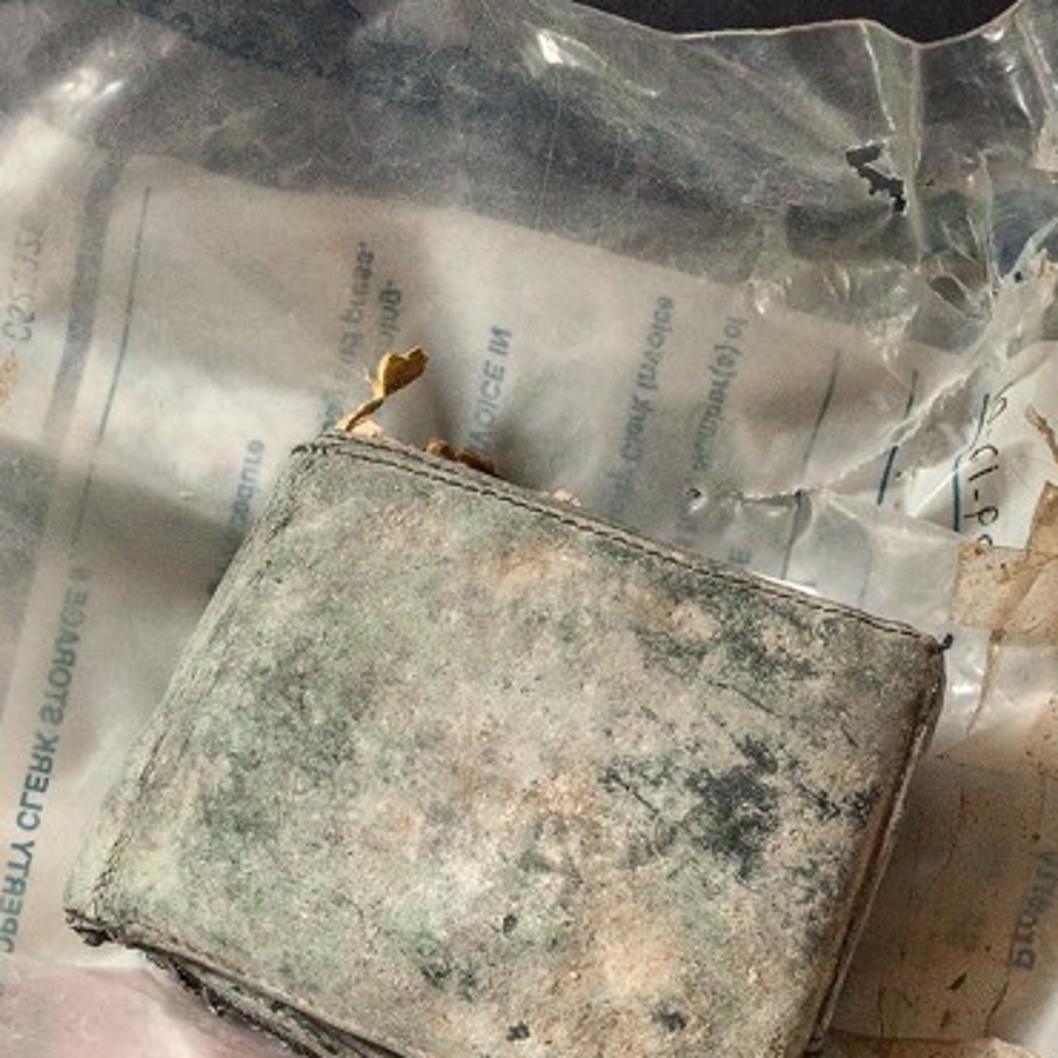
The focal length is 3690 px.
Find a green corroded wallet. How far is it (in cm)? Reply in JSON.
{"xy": [516, 822], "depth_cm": 53.1}
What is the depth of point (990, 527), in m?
0.583
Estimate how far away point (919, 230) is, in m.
0.587
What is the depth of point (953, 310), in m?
0.589
